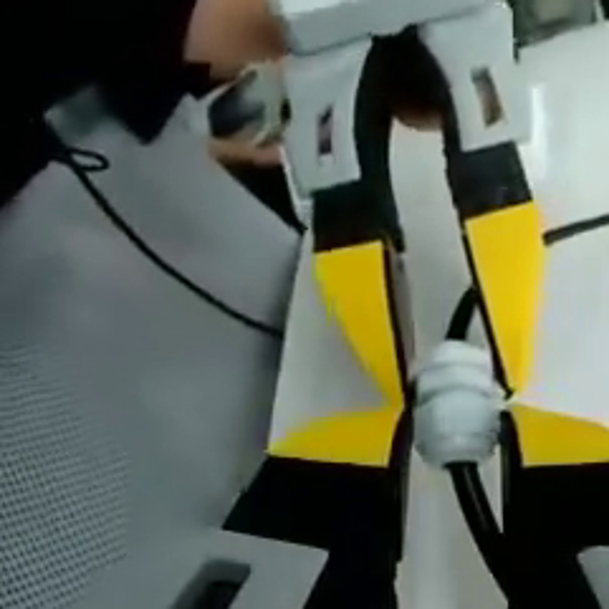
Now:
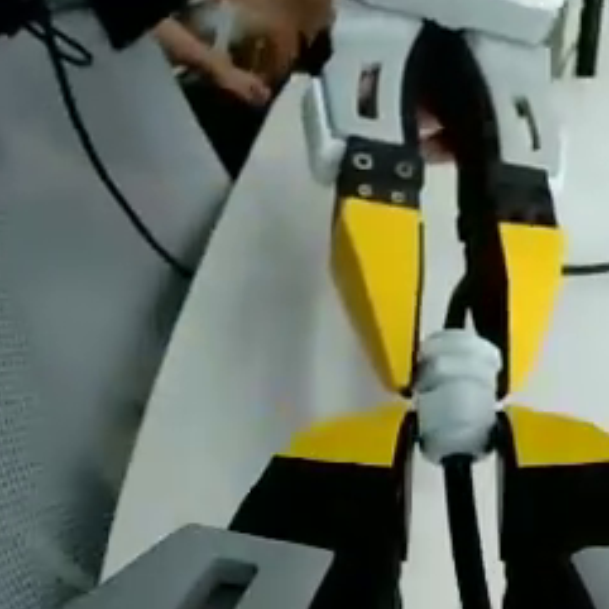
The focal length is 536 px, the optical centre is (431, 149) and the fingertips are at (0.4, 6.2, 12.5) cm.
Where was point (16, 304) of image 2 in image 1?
[124, 405]
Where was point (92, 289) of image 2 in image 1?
[191, 374]
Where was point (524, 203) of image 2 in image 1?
[491, 188]
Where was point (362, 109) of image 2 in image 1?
[323, 157]
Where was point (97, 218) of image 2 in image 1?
[174, 308]
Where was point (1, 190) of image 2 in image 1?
[78, 308]
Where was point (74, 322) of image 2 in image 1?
[184, 408]
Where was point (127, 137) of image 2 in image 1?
[179, 225]
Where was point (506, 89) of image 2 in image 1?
[464, 69]
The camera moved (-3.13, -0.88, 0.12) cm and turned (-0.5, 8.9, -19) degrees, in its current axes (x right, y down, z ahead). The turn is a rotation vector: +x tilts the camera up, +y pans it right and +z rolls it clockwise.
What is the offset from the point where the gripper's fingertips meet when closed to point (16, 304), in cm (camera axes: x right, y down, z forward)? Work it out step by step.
In image 1: (124, 405)
Lens distortion: too large to triangulate
Depth by eye ≈ 18.0 cm
Right of the camera ≈ -18.6 cm
Down from the camera ≈ 7.0 cm
Offset = (right, down, depth) - fingertips = (-18.6, 7.0, 18.0) - (0.4, 6.2, 12.5) = (-19.0, 0.8, 5.5) cm
Between the fingers? no
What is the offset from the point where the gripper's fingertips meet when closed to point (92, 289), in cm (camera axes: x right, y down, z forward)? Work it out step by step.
In image 1: (191, 374)
Lens distortion: too large to triangulate
Depth by eye ≈ 23.1 cm
Right of the camera ≈ -17.6 cm
Down from the camera ≈ 7.3 cm
Offset = (right, down, depth) - fingertips = (-17.6, 7.3, 23.1) - (0.4, 6.2, 12.5) = (-18.0, 1.1, 10.6) cm
Between the fingers? no
